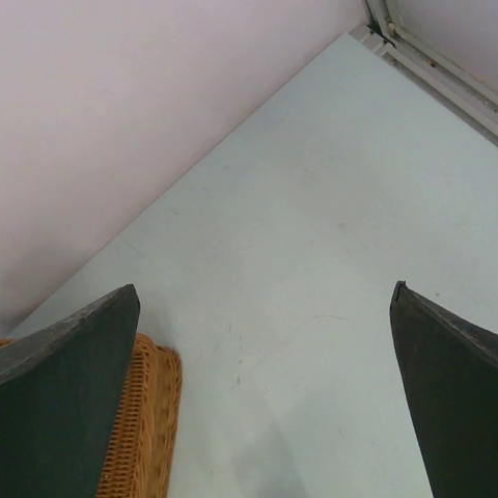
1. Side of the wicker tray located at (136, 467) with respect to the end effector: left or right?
The wicker tray located at (136, 467)? left.
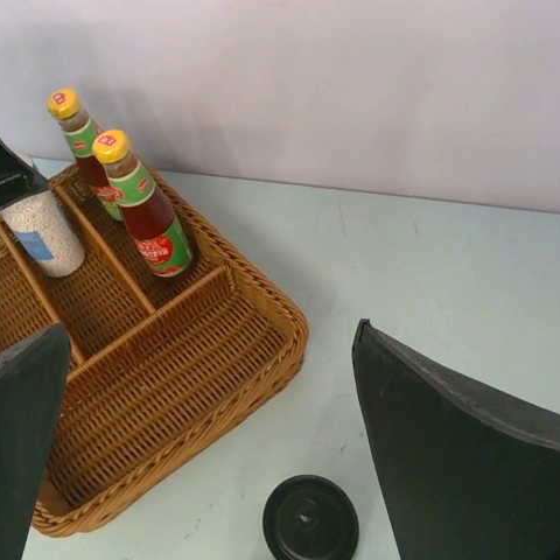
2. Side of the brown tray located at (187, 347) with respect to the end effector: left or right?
The brown tray located at (187, 347)? left.
